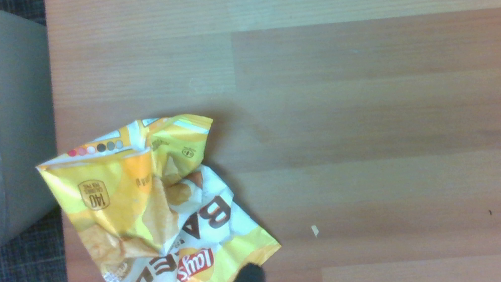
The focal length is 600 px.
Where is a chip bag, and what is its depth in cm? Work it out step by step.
Location: (159, 222)
Edge pixels: (89, 251), (220, 179)
Size in the image = √((220 − 89)² + (251 − 179)²) = 149 px
Physical size ≈ 9.8 cm
Distance from the camera = focal length × physical size / size in the image = 600 × 9.8 / 149 = 39.5 cm
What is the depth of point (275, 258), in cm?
44.3
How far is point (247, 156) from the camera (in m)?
0.45
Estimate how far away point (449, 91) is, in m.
0.44
